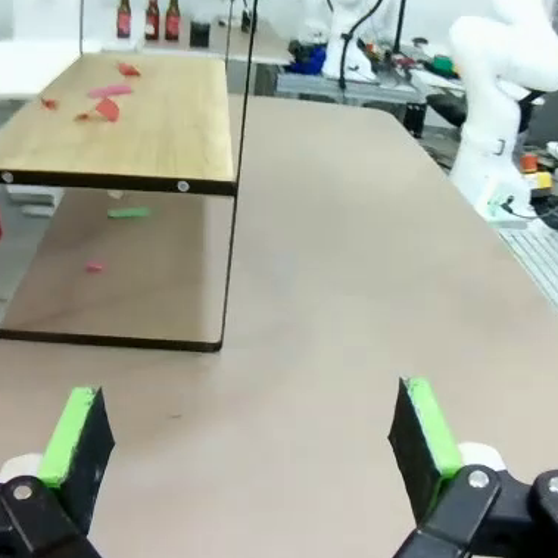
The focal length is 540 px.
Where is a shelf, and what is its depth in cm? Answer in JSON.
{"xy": [174, 133], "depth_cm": 44.1}
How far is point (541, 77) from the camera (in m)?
0.88
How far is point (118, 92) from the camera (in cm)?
52.9
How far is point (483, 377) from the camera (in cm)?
44.6
